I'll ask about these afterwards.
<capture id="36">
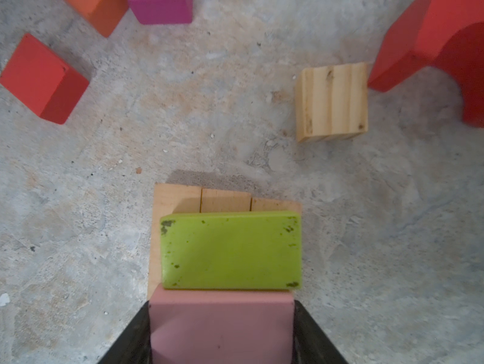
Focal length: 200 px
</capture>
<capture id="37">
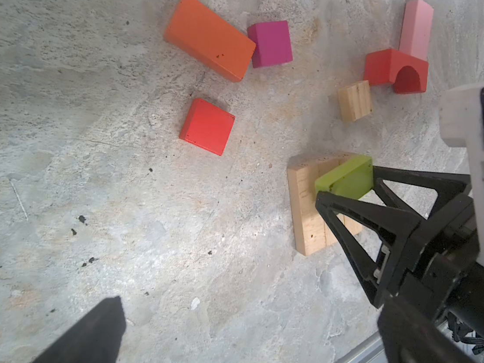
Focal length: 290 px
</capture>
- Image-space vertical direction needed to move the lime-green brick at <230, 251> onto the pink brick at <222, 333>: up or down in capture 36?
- Down.
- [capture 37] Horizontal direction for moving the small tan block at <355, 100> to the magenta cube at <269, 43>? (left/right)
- Left.
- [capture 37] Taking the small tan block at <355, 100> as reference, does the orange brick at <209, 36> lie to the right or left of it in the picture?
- Left.
